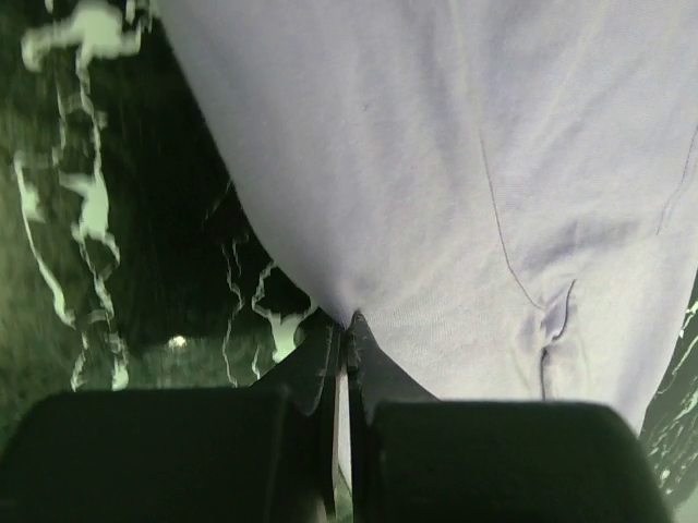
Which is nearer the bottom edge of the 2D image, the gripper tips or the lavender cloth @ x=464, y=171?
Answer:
the gripper tips
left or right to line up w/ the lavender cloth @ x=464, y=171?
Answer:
right
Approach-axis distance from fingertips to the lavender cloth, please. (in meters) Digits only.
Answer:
0.040
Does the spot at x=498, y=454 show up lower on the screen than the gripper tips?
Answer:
yes
